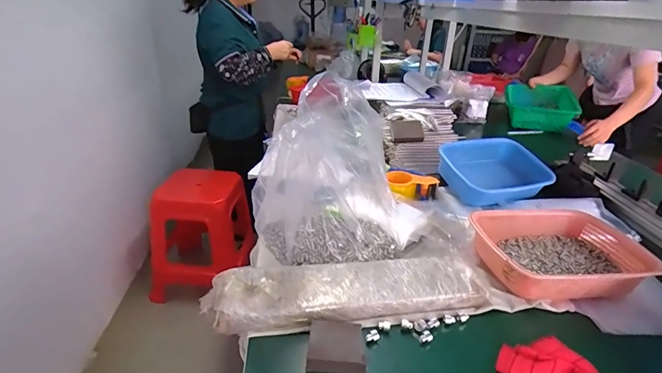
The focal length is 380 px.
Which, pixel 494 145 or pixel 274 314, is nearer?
pixel 274 314

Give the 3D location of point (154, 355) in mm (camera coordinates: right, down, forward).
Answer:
(-728, 699, 1563)

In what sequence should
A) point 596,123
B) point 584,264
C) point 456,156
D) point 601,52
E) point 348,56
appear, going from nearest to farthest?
1. point 584,264
2. point 456,156
3. point 596,123
4. point 601,52
5. point 348,56

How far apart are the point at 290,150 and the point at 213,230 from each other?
824mm

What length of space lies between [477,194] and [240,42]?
3.122ft

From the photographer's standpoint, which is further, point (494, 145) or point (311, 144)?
point (494, 145)

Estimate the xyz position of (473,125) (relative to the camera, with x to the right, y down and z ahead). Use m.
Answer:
(0.585, -0.249, 1.543)

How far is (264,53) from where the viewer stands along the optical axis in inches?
55.26

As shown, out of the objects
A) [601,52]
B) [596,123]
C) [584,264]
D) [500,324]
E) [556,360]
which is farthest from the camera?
[601,52]

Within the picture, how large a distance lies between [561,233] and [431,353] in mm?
448

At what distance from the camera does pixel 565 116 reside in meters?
1.439

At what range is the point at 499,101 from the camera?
176.5cm

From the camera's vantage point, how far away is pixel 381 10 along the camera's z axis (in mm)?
1572

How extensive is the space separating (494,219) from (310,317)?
0.437 meters

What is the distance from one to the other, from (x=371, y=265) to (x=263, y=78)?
1067 millimetres

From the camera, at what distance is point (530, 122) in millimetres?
1521

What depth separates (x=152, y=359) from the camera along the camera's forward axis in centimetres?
156.2

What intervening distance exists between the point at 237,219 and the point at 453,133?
3.317ft

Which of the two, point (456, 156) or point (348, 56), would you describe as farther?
point (348, 56)

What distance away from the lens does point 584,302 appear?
650 mm

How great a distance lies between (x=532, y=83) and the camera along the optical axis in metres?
1.652

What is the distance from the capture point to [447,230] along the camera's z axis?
0.815 meters

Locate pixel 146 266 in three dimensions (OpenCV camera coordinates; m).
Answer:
(-0.819, 0.353, 1.678)
